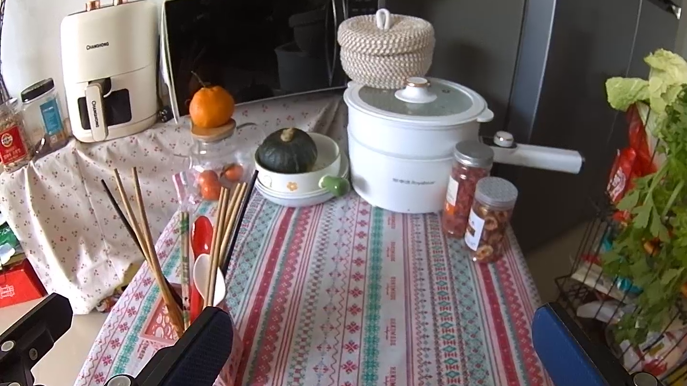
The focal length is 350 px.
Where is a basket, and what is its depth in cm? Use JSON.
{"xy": [384, 48], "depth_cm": 51.9}
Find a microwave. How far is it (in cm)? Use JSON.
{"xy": [254, 37], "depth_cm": 61.4}
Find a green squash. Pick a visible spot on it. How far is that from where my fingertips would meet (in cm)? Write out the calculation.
Where the fingertips would meet: at (387, 296), depth ≈ 12.9 cm
Green squash: at (288, 150), depth ≈ 56.5 cm
Forward = object depth − fingertip depth = 56.5 − 12.9 = 43.6 cm
Right of the fingertips ≈ -16.0 cm
Down from the fingertips ≈ -11.7 cm
Distance = √(forward² + right² + down²) = √(43.6² + (-16.0)² + (-11.7)²) = 47.9 cm
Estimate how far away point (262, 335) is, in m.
0.39
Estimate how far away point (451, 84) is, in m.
0.64
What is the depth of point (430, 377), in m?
0.36
